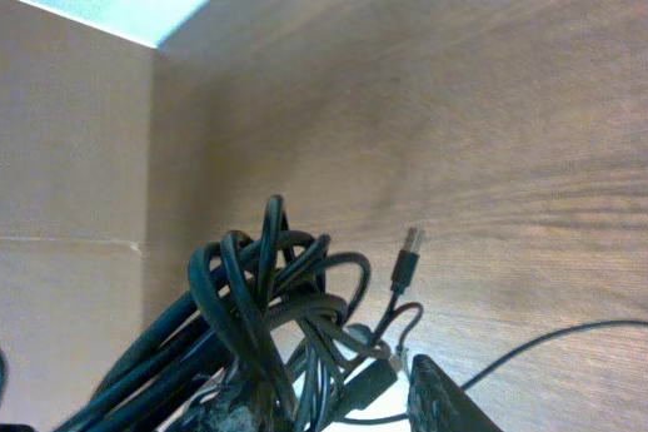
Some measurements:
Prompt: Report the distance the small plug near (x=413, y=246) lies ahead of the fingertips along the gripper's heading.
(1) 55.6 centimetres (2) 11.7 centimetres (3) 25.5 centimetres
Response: (3)

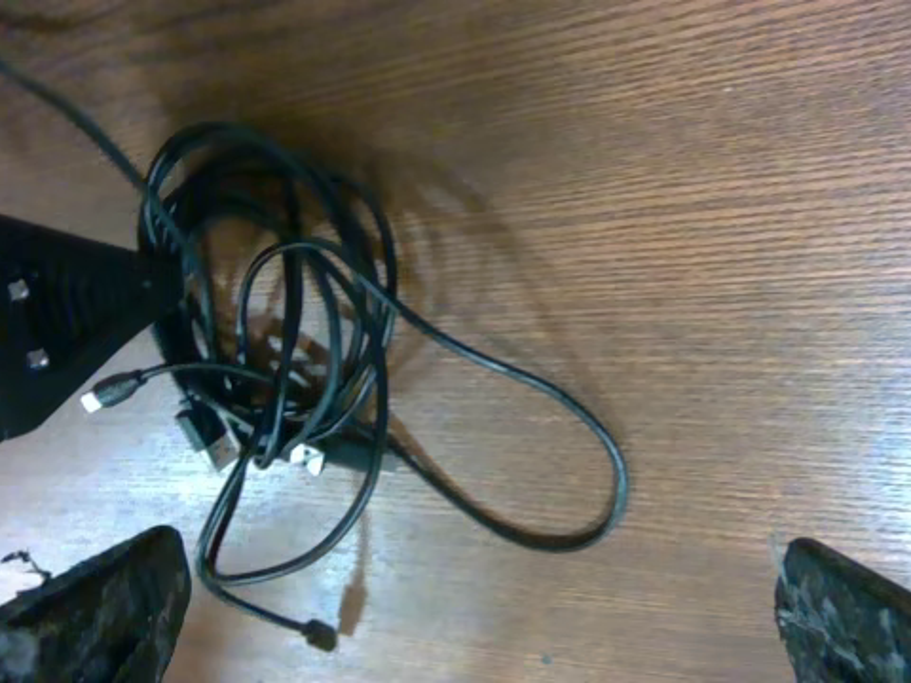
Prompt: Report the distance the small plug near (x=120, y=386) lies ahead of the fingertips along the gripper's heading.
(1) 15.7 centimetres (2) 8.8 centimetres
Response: (1)

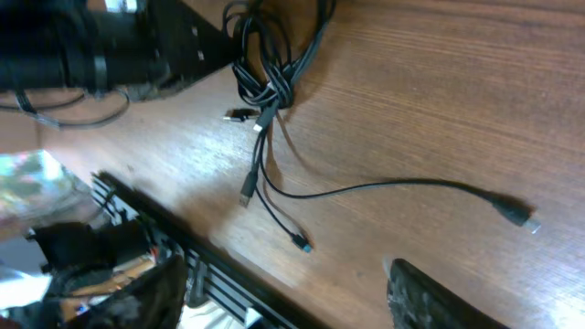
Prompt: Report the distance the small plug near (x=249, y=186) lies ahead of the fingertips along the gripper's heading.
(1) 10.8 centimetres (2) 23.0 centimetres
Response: (2)

